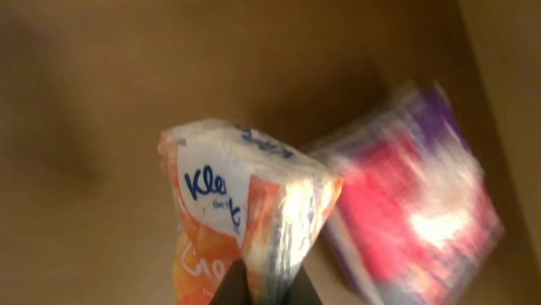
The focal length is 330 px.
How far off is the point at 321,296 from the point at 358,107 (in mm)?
155

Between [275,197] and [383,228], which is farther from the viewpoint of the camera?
[383,228]

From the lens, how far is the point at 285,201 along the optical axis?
3.02 inches

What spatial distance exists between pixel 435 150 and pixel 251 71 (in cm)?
14.1

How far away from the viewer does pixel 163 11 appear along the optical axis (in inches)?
8.28

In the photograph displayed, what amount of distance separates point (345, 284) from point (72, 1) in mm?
260

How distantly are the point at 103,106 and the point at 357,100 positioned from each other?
0.20 metres

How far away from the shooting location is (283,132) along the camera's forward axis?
24.2 centimetres

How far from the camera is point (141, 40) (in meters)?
0.20

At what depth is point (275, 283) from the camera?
7.8cm

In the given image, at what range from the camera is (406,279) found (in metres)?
0.21

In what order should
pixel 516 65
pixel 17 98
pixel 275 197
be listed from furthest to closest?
1. pixel 516 65
2. pixel 17 98
3. pixel 275 197

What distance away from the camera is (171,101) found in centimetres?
20.4

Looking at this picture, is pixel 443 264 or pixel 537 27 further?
pixel 537 27

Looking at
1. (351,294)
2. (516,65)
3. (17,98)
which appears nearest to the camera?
(17,98)

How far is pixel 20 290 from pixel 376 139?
21.9 centimetres

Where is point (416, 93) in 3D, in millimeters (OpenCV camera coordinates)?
(144, -58, 326)

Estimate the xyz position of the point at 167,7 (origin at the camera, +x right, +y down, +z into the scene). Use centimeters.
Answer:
(-6.6, -9.3, 21.2)

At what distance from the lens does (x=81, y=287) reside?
167mm

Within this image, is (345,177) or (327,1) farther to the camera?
(327,1)

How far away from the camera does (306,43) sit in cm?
26.5

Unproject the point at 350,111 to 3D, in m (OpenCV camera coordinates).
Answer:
(0.067, -0.034, 0.278)

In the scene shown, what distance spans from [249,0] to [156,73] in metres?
0.09
